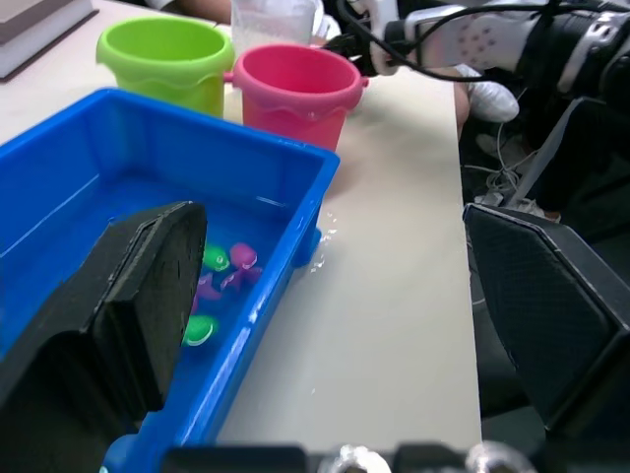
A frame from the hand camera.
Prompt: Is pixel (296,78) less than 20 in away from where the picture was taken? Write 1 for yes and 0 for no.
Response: 1

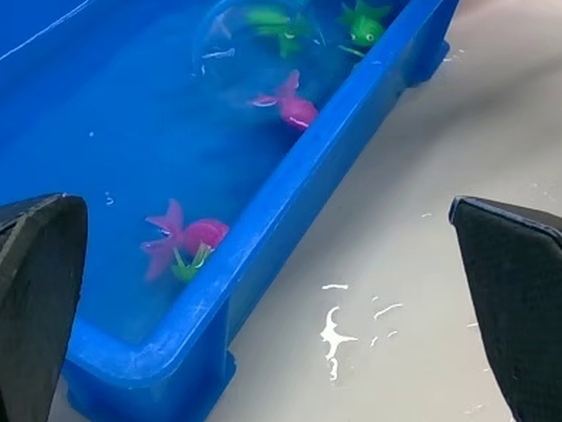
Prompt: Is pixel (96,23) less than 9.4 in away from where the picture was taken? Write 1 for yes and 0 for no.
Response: 0

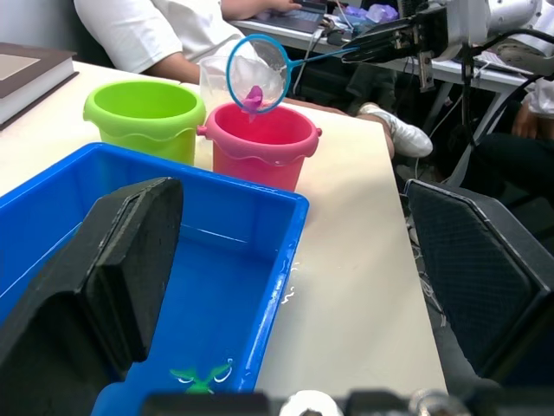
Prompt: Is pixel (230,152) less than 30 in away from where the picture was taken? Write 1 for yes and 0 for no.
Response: 1

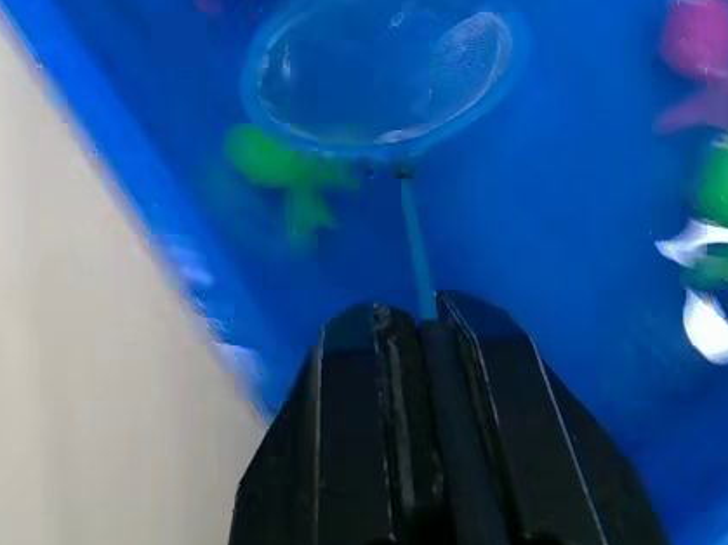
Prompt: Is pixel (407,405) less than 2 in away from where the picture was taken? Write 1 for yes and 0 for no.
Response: 0

